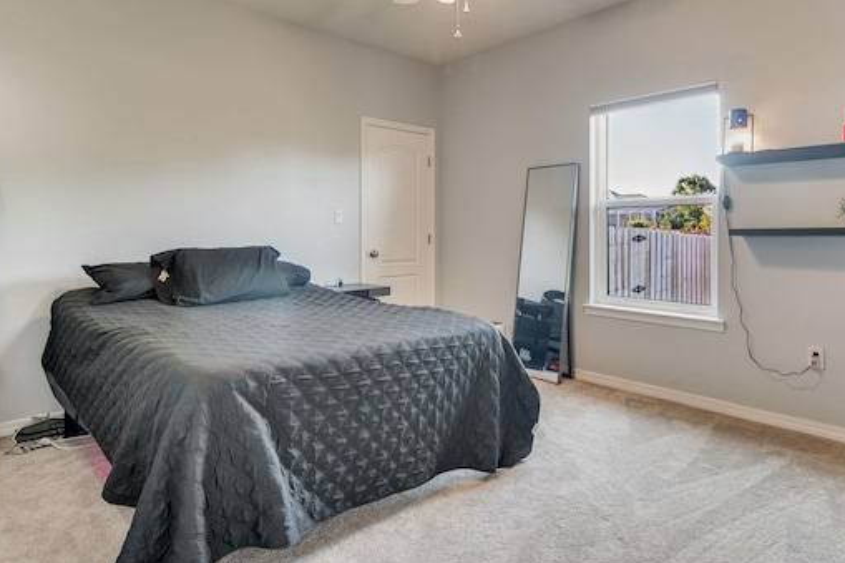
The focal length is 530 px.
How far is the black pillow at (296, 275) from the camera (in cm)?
360.0
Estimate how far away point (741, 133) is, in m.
3.055
